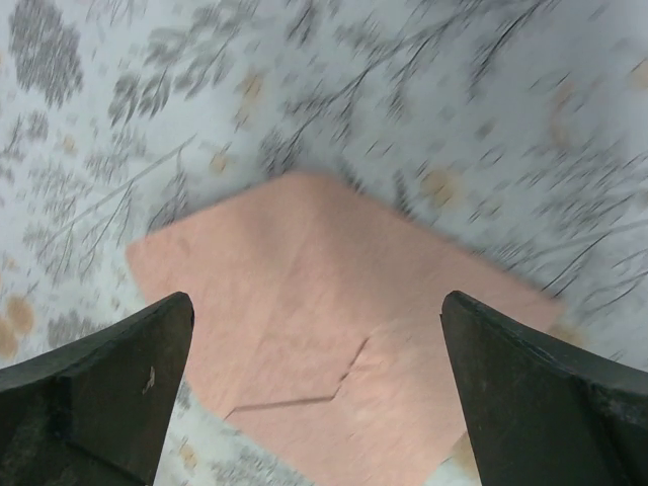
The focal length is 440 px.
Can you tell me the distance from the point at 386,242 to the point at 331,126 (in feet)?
0.186

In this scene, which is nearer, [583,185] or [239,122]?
[583,185]

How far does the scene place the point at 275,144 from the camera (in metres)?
0.205

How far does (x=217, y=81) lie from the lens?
0.684 ft

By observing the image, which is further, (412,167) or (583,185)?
(412,167)

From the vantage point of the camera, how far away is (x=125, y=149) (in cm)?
24.1

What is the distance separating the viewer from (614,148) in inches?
6.07

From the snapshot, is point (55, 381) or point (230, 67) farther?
point (230, 67)

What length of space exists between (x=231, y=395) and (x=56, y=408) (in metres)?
0.196

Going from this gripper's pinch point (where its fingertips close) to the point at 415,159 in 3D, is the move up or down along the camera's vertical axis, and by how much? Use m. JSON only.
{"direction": "up", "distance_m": 0.055}

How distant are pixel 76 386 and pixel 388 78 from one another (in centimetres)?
15.3

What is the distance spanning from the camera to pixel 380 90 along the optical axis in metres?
0.180

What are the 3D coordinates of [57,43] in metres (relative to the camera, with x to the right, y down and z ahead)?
(-0.149, -0.112, 0.241)

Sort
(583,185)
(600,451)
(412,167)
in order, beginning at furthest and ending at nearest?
(412,167) → (583,185) → (600,451)

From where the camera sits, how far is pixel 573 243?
0.167 m

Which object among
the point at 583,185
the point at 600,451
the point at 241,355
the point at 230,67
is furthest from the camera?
the point at 241,355

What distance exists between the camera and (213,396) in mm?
264

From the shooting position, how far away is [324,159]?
0.647ft

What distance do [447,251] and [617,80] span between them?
0.084 meters

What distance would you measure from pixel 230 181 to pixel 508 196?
12.9 centimetres

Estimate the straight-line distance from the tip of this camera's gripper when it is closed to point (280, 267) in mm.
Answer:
74

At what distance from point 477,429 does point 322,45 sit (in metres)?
0.155

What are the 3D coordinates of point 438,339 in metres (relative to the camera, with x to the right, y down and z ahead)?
(0.052, 0.044, 0.198)

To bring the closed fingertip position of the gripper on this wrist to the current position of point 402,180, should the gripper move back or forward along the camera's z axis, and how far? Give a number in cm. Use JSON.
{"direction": "forward", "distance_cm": 3.7}

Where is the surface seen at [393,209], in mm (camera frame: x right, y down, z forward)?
(30, -15, 191)

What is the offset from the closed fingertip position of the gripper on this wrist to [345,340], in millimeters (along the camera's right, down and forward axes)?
(13, 28, 68)

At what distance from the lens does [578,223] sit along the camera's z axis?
16.4cm
